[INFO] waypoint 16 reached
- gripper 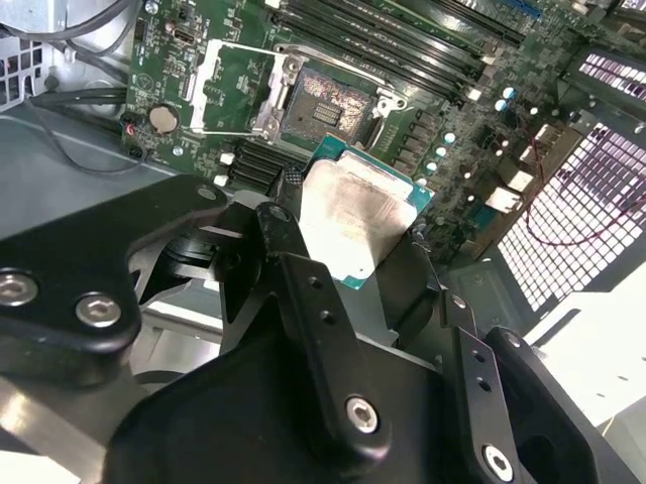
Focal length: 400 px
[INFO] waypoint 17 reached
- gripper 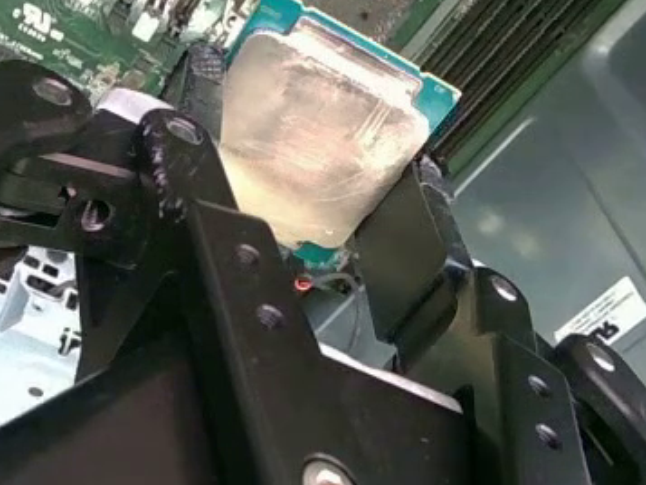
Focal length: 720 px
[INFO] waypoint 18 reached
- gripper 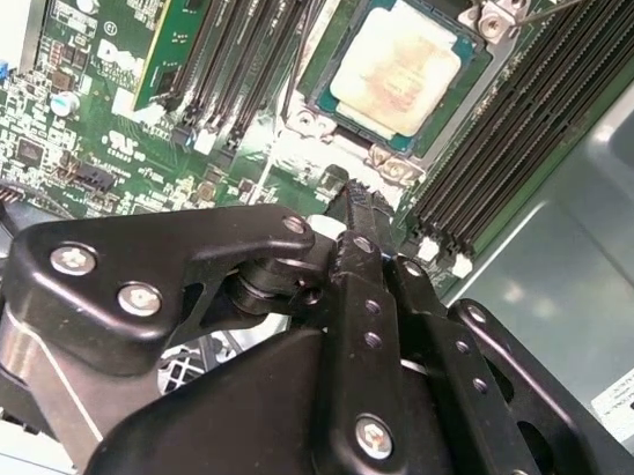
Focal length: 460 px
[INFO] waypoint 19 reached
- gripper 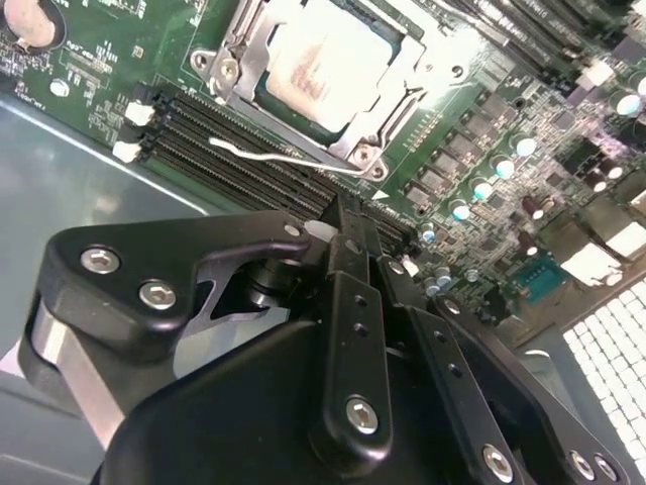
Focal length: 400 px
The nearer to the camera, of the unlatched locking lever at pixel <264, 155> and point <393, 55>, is point <393, 55>.
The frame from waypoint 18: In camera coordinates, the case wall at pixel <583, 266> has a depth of 17.6 centimetres.
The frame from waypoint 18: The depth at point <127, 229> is 8.3 centimetres.
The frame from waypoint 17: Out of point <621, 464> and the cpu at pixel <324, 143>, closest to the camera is point <621, 464>.
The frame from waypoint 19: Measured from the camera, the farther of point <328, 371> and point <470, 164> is point <470, 164>.
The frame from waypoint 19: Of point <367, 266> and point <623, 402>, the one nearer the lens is point <367, 266>.
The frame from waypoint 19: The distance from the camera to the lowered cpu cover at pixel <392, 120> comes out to 17.6 centimetres.
